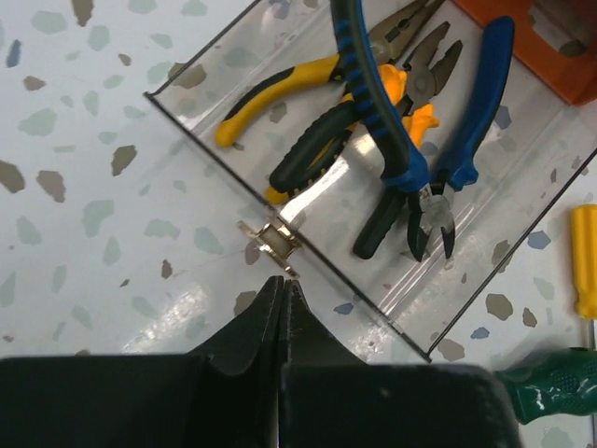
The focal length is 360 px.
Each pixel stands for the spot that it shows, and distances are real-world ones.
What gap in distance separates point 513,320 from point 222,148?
0.668 ft

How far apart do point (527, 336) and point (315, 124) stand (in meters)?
0.181

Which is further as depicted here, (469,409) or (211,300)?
(211,300)

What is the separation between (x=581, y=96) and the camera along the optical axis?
232 millimetres

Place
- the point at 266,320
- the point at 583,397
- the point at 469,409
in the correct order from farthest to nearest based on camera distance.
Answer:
the point at 583,397 → the point at 266,320 → the point at 469,409

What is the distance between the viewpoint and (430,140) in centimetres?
22.5

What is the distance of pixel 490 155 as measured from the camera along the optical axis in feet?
0.750

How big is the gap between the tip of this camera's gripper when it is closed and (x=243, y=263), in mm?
64

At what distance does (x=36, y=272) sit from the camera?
0.195 meters

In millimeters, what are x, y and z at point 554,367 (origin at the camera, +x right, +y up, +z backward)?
(137, -77, -197)

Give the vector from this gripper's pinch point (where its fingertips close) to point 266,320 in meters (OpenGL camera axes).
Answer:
(-0.002, -0.001, 0.051)

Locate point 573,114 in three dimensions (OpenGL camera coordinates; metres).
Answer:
(0.178, 0.074, -0.237)

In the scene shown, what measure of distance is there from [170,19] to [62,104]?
7.9cm

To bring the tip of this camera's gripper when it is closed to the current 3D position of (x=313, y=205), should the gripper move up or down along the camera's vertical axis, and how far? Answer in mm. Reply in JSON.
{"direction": "up", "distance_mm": 37}

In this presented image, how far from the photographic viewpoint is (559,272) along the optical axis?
227 millimetres

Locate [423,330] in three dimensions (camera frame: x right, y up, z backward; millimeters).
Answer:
(71, -61, -214)

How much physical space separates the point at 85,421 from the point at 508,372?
0.763 feet

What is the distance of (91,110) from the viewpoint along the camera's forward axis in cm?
20.5

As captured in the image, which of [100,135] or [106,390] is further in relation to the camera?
[100,135]

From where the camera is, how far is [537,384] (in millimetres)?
194

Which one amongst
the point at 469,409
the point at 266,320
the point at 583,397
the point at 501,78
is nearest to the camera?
the point at 469,409

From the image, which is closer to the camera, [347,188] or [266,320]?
[266,320]

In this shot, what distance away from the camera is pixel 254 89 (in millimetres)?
204

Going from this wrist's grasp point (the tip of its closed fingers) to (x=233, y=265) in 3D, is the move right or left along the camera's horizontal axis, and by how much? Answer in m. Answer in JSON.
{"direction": "left", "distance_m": 0.032}

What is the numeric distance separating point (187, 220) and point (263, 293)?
0.102 m

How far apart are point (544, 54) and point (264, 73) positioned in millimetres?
184

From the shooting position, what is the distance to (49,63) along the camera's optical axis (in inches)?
8.07
